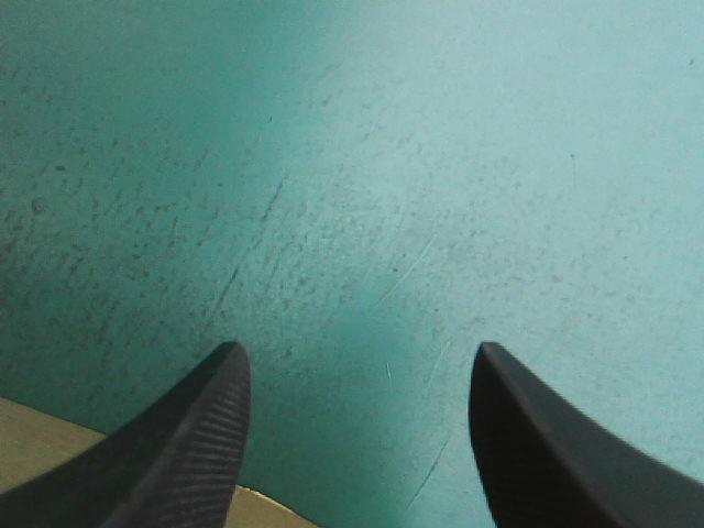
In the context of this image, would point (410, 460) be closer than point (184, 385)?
No

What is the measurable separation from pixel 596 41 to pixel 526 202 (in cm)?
9.9

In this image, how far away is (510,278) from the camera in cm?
29.4

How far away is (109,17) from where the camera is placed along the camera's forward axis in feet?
1.021

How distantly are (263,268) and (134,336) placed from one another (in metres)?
0.078

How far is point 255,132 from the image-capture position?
0.303m

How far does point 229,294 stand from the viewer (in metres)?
0.297

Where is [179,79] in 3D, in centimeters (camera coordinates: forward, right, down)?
(30.7, -9.6, -8.9)

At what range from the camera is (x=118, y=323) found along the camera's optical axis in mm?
296

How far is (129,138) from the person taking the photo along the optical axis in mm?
304

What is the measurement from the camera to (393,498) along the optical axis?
11.23 inches

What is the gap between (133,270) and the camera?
0.979 ft

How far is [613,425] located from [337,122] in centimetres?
21.8

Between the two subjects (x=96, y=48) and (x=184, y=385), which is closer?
(x=184, y=385)

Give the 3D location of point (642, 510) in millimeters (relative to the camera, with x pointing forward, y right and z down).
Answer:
(62, 33, 31)

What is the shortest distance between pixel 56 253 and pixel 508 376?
0.276 m

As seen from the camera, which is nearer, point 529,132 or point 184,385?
point 184,385

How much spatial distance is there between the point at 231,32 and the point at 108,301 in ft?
0.540

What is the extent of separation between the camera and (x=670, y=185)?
0.974 ft

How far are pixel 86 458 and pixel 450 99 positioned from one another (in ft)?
0.880

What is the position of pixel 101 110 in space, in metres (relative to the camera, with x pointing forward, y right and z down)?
(0.306, -0.139, -0.071)
